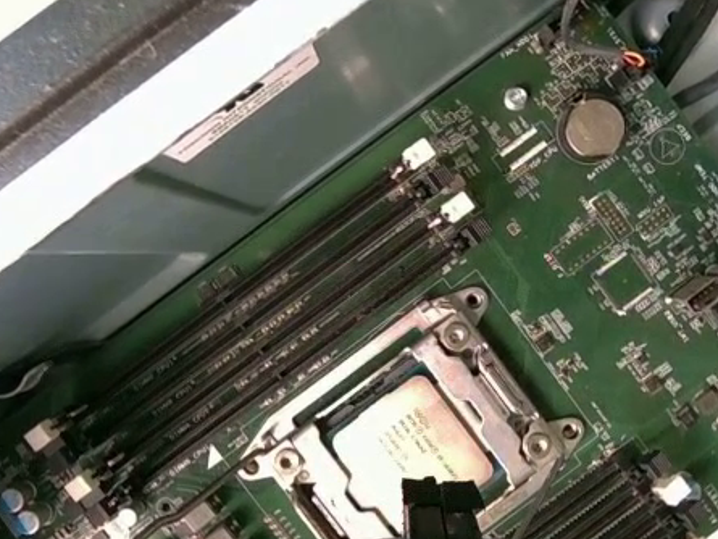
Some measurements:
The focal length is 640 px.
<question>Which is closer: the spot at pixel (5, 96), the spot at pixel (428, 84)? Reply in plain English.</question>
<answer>The spot at pixel (5, 96).</answer>
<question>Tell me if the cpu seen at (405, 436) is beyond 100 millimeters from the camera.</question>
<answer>yes</answer>
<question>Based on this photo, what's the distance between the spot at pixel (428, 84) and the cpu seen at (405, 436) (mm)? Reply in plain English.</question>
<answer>114 millimeters</answer>
